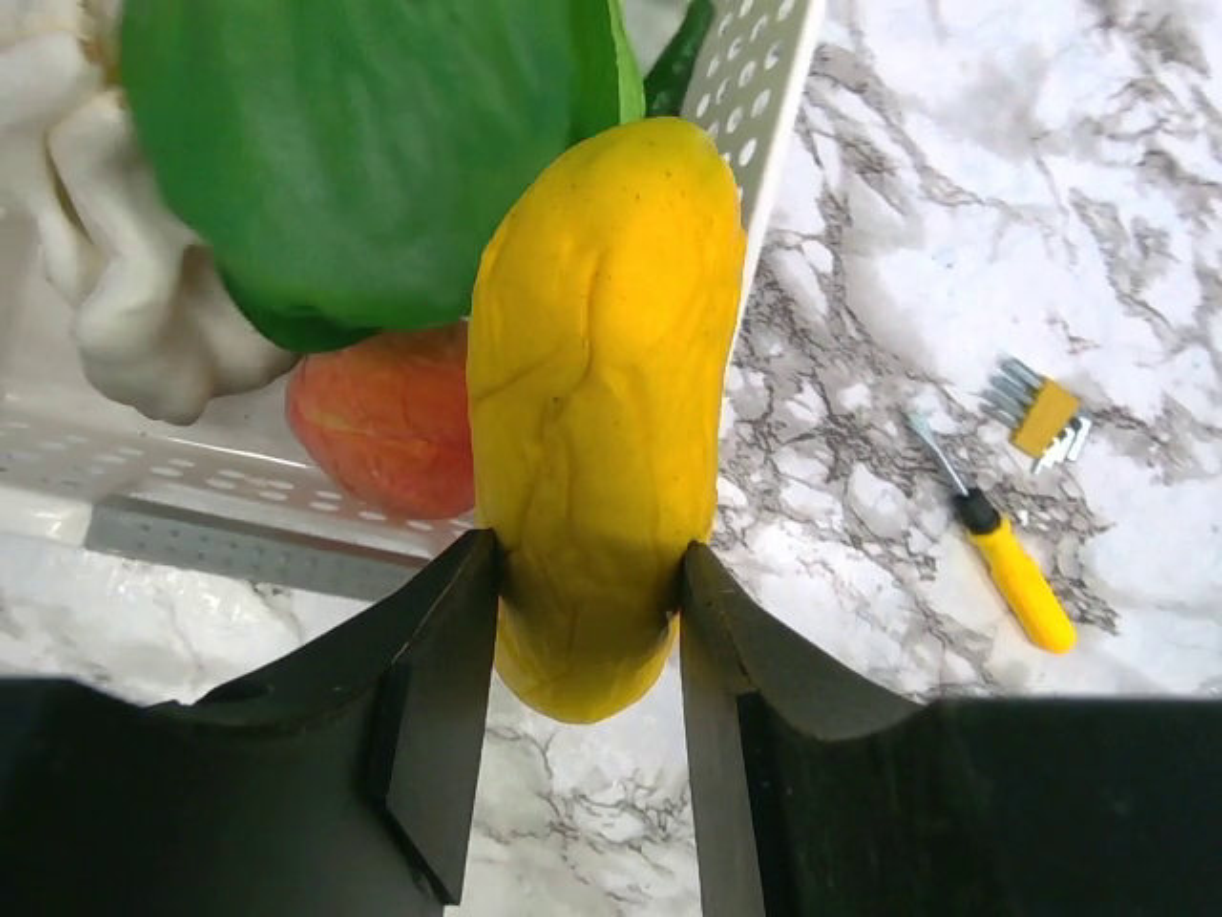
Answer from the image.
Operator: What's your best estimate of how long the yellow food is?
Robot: around 114 mm
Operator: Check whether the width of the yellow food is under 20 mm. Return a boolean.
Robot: false
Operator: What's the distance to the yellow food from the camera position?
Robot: around 111 mm
